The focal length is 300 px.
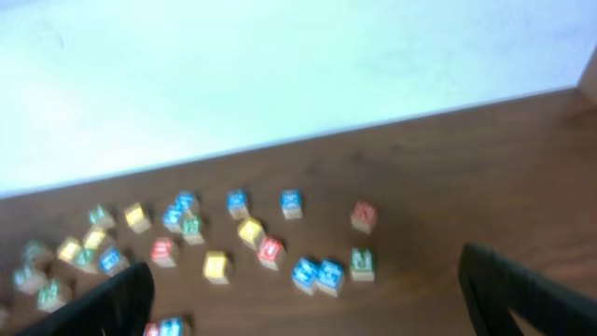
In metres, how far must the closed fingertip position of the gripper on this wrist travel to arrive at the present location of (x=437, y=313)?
0.380

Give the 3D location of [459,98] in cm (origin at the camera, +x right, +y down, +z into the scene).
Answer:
(33.9, -14.1, 62.3)

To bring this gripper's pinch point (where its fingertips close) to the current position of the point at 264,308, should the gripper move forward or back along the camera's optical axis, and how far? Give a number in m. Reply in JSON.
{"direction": "forward", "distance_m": 0.335}

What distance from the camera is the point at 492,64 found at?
0.574 metres

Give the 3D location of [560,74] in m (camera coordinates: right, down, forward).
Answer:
(0.537, -0.188, 0.608)

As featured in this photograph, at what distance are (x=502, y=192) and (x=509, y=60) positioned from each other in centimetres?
26.8

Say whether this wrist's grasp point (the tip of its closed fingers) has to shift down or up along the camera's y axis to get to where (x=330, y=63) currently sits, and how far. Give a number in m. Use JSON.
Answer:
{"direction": "up", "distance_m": 0.216}

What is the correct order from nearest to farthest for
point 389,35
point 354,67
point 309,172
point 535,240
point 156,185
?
point 535,240, point 389,35, point 354,67, point 309,172, point 156,185

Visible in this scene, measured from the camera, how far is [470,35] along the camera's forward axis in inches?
20.76

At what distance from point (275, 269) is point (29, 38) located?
0.515m

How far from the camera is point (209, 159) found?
660mm

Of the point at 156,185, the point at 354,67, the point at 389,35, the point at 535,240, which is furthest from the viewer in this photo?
the point at 156,185

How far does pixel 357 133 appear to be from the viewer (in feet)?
2.095

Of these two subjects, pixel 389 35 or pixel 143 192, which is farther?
pixel 143 192

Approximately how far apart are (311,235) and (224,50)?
1.100 feet

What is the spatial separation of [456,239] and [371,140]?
0.814 ft

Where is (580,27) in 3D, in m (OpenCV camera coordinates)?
(0.511, -0.250, 0.540)

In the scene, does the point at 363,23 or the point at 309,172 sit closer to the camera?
the point at 363,23

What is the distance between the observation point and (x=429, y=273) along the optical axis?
1.389 feet

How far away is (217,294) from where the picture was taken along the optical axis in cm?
45.5

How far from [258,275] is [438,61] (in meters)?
0.492

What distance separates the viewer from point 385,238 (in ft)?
1.541

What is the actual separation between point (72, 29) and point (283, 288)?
502 millimetres

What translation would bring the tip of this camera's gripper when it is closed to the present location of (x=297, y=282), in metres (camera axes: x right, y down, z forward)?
(0.002, 0.126, 0.325)

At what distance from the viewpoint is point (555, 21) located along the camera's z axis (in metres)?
0.528

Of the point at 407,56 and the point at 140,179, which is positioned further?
the point at 140,179

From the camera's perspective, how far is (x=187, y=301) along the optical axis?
1.494 ft
